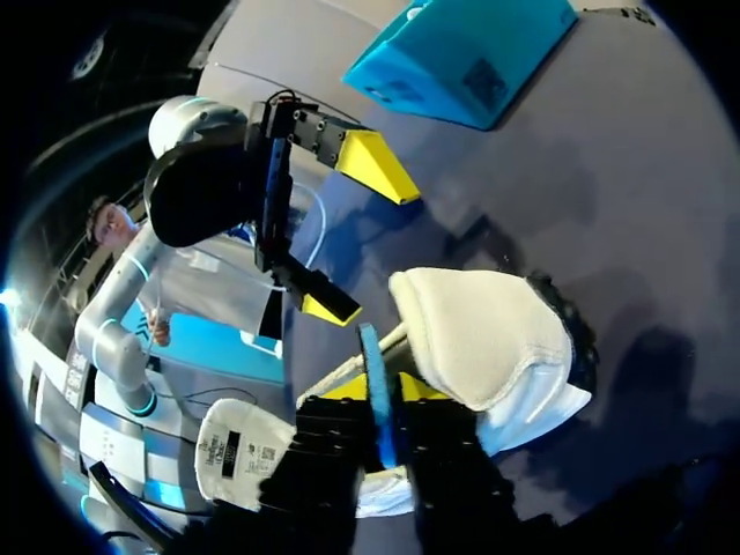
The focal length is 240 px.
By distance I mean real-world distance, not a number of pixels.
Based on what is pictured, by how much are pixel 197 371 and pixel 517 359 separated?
2.658 m

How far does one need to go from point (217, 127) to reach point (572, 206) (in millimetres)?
278

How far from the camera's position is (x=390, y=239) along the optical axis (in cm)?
31.2

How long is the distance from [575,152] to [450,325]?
186 mm

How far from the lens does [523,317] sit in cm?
7.0

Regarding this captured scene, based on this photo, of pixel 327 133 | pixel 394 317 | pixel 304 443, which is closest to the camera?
pixel 304 443

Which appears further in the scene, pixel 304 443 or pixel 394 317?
pixel 394 317

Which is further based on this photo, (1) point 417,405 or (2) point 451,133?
(2) point 451,133

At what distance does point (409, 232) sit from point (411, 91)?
19.1 cm

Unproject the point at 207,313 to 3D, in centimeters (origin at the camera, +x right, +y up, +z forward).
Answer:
(-70.6, -11.7, 76.8)

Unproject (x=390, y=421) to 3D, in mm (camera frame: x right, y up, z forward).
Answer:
(1, -51, 81)

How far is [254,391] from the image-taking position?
2.018 meters

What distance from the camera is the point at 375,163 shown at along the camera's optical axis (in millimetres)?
94

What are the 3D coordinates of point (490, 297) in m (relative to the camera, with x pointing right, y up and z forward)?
(0.033, -0.004, 0.072)

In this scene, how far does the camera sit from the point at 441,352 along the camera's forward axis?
0.062 metres

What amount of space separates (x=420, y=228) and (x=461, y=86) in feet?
0.542

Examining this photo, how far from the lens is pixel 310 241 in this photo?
65.4cm

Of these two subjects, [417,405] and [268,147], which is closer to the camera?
[417,405]

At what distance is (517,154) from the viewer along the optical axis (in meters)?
0.176

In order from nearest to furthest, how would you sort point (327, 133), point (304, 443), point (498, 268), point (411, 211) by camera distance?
point (304, 443), point (327, 133), point (498, 268), point (411, 211)

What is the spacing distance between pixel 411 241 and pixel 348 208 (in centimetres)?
25.0

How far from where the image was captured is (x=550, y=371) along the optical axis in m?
0.066

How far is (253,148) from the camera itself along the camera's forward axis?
11.9cm
